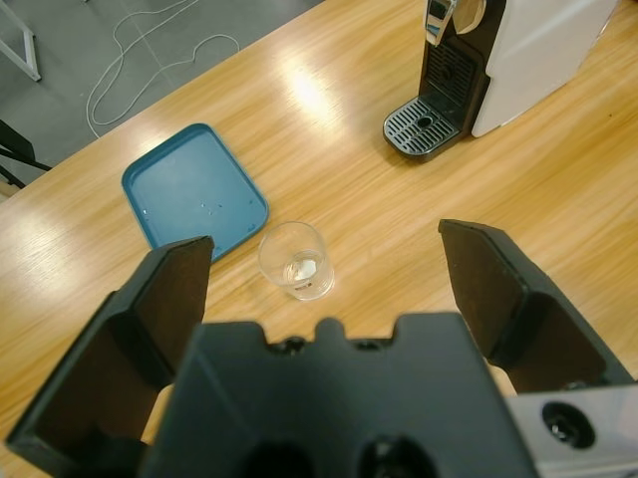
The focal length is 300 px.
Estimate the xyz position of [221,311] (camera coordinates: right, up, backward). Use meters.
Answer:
(-0.133, -0.068, -0.380)

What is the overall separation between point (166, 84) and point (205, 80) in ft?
5.02

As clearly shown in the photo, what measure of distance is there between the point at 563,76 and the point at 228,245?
0.50 metres

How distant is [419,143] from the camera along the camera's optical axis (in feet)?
1.27

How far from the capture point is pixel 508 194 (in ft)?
1.21

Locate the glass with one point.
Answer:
[296,260]

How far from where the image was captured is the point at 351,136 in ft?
1.44

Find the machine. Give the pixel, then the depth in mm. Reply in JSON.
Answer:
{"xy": [528, 60], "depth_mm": 307}

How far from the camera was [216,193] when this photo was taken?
0.44 metres

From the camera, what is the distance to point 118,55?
6.215ft

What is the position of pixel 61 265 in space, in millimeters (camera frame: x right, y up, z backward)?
(-400, -11, -443)

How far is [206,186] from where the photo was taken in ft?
1.47

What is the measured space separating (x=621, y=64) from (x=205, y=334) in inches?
25.17

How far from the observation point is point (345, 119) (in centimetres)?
45.1

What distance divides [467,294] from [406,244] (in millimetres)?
274

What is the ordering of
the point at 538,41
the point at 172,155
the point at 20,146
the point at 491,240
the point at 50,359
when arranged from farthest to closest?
1. the point at 20,146
2. the point at 172,155
3. the point at 50,359
4. the point at 538,41
5. the point at 491,240

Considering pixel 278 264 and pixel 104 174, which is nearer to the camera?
pixel 278 264

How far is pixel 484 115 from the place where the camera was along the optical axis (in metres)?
0.35

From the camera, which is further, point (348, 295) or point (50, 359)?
point (50, 359)
